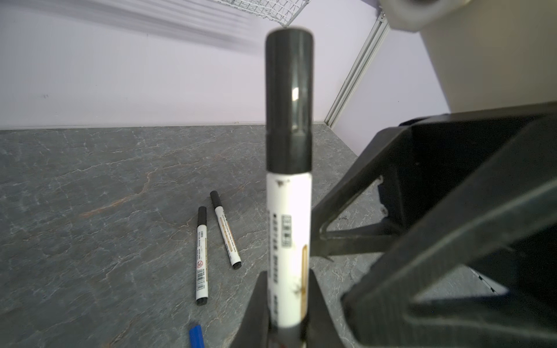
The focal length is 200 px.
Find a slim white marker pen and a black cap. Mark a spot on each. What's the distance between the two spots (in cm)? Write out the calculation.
Slim white marker pen: at (223, 224), depth ≈ 32.4 cm
Black cap: at (289, 46), depth ≈ 4.6 cm
Difference across the image ≈ 14.7 cm
Depth difference = 32.4 − 4.6 = 27.8 cm
Distance = √(difference across the image² + depth difference²) = √(14.7² + 27.8²) = 31.4 cm
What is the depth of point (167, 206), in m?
0.324
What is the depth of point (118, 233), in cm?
27.3
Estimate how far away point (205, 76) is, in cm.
46.0
